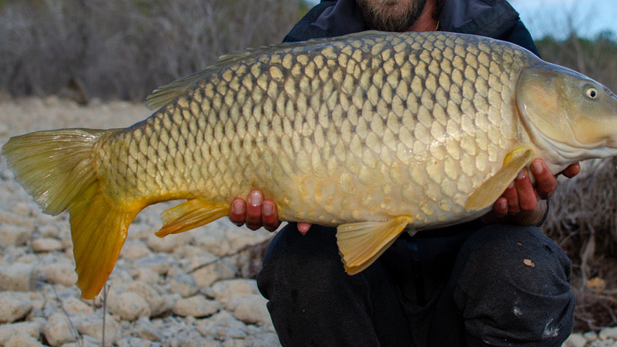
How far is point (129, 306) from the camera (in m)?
2.553
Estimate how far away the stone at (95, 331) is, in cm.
234.6
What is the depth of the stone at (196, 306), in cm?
275.8
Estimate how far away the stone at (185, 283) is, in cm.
296.5
